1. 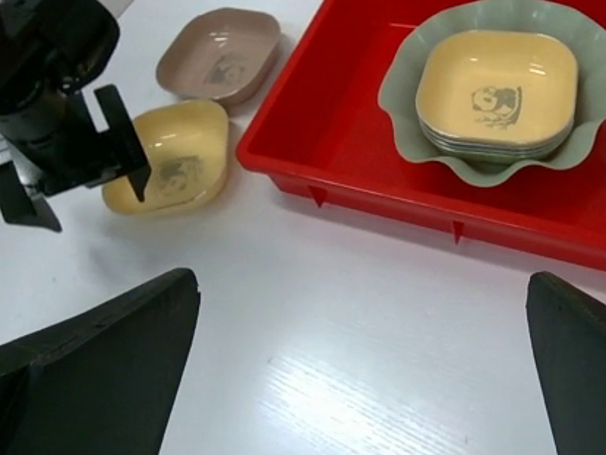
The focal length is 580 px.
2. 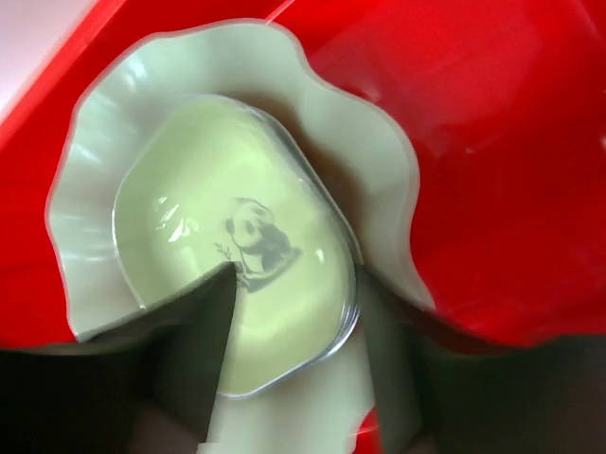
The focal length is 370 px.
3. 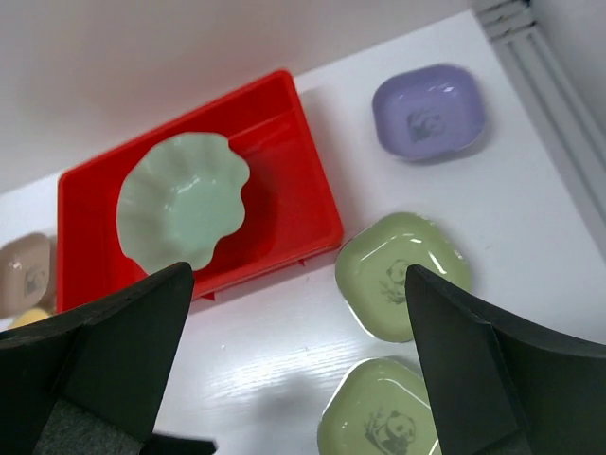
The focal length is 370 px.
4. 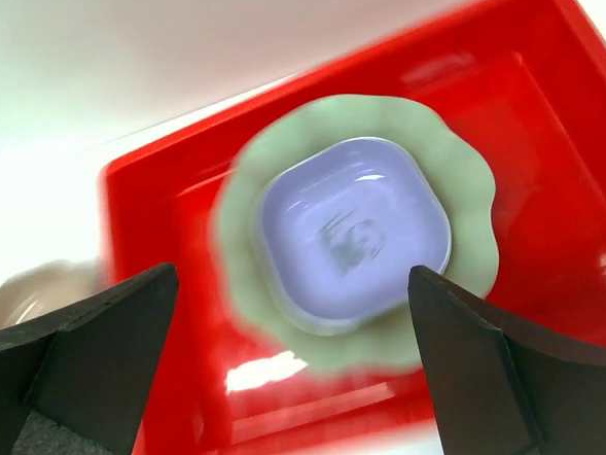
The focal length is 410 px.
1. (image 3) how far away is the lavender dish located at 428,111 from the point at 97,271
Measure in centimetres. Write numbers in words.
fifty-eight centimetres
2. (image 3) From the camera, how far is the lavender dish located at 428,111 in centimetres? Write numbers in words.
fifty-four centimetres
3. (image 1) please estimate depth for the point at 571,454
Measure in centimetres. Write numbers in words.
eleven centimetres
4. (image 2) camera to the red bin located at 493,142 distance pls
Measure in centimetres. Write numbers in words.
eighteen centimetres
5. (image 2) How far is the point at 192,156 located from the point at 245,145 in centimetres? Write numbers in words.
four centimetres
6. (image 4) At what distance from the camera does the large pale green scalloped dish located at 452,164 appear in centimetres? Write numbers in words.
thirty-one centimetres
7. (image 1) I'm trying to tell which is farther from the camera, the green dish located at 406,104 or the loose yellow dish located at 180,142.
the loose yellow dish
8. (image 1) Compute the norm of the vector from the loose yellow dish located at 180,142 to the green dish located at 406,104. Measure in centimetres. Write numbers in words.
twenty-eight centimetres
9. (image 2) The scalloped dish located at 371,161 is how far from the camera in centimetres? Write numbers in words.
fifteen centimetres
